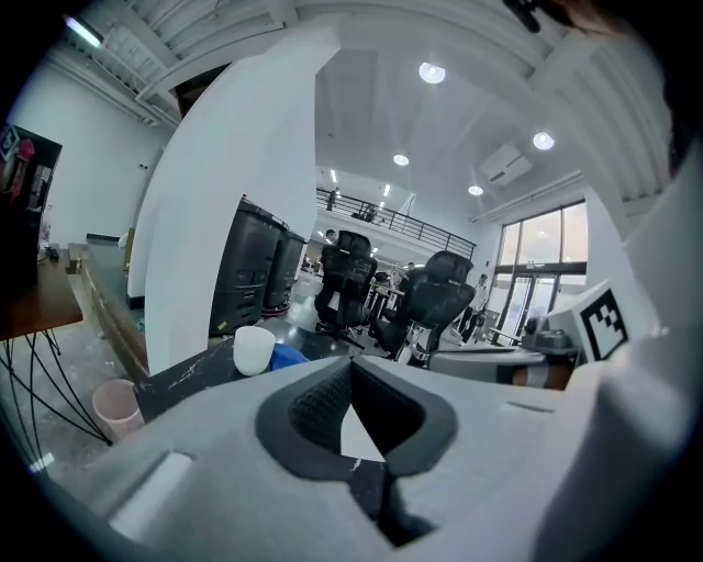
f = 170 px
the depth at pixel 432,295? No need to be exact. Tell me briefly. 99 cm, roughly.
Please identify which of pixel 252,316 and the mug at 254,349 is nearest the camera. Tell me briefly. The mug at 254,349, I think.
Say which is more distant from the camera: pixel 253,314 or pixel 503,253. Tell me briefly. Pixel 503,253, I'd say.
